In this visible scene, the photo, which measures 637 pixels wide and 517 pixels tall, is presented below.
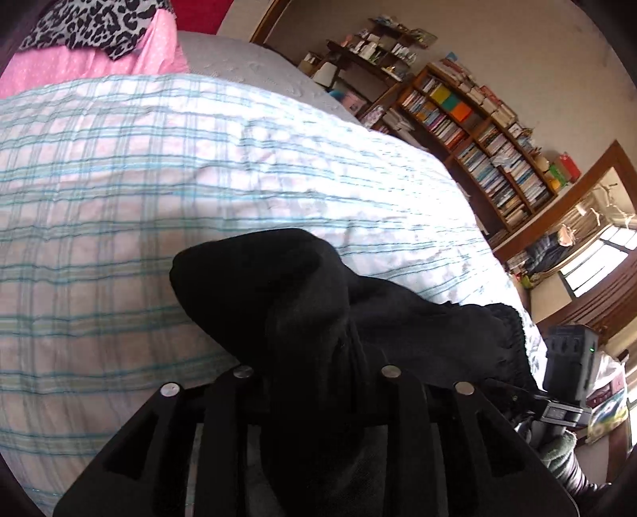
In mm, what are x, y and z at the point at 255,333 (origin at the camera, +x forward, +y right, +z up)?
(106, -28, -32)

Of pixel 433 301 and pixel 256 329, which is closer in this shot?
pixel 256 329

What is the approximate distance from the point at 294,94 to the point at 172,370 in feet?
4.219

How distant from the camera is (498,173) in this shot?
151.8 centimetres

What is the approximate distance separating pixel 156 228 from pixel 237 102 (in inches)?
9.06

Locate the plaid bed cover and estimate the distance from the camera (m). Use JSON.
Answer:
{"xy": [120, 199], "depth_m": 0.154}

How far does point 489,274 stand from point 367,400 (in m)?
0.573

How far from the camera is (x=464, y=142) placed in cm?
166.1

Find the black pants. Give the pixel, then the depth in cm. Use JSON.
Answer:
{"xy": [302, 302], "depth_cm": 10.0}

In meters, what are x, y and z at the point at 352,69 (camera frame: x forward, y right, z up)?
(2.520, 0.484, 2.594)

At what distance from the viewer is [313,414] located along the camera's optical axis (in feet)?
0.236

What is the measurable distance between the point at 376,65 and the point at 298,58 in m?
1.968

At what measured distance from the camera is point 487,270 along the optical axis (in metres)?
0.488

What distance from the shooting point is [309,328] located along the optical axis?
0.094 m

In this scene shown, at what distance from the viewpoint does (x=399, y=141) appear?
1.858ft

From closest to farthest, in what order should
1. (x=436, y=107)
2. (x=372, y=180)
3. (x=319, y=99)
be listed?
(x=372, y=180) → (x=319, y=99) → (x=436, y=107)

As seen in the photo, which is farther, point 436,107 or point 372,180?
point 436,107

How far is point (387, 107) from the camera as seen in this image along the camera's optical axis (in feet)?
6.777

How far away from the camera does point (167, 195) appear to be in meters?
0.184
